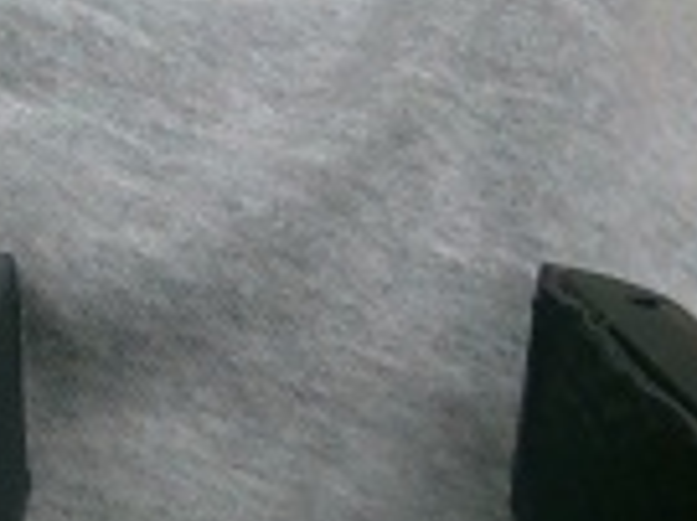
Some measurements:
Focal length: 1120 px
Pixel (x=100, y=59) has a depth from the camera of 122 millimetres.
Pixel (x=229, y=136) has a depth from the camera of 120 millimetres.
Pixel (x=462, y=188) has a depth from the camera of 124 millimetres.
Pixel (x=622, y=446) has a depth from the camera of 89 millimetres.
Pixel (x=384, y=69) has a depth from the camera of 131 millimetres.
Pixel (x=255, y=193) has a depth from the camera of 113 millimetres.
